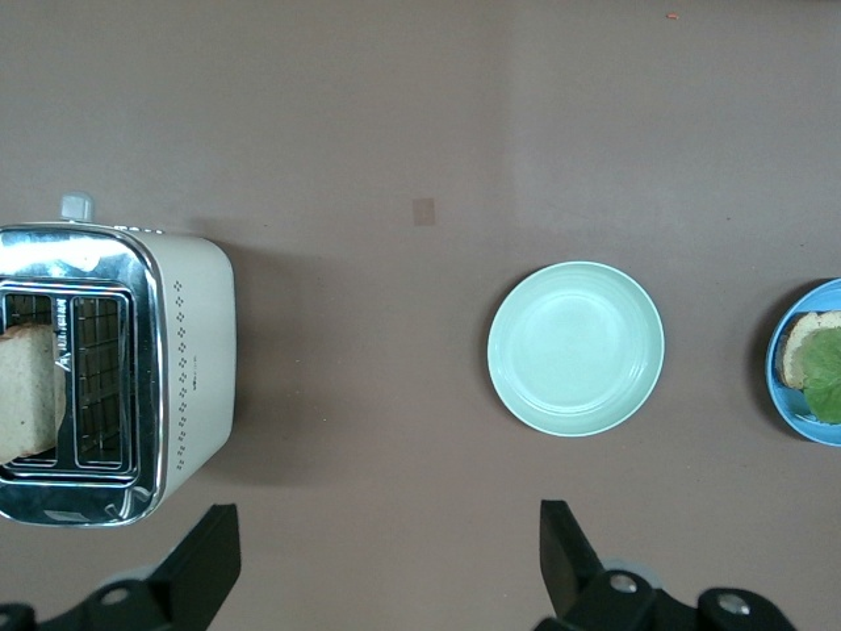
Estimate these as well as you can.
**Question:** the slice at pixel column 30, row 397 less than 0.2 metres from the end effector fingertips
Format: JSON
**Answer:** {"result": false}

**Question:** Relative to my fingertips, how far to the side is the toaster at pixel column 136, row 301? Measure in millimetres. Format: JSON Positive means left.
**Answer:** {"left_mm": 214}

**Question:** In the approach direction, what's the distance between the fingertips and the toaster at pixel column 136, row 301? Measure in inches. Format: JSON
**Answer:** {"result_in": 9.2}

